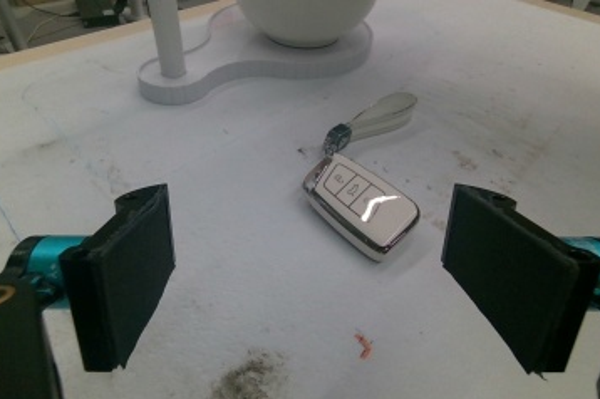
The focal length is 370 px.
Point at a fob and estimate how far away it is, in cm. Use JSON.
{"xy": [366, 208], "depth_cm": 19.9}
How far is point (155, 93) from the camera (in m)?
0.285
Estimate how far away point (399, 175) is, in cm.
24.5
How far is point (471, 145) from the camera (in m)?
0.273
